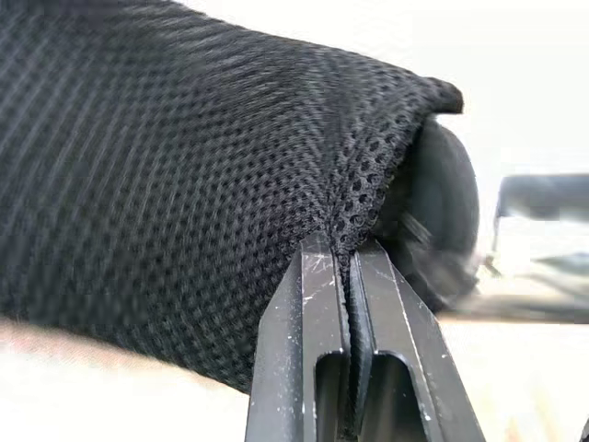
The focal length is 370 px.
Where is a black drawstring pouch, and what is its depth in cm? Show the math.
Location: (185, 176)
Endpoints: (141, 353), (239, 27)
Span in the image = sqrt((239 - 141)**2 + (353 - 27)**2) = 340 px
Actual span ~ 10.0 cm
Distance = focal length * actual span / span in the image = 370 * 10.0 / 340 = 10.9 cm
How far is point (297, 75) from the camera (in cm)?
10.7
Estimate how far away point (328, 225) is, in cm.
8.3
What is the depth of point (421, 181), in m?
0.082
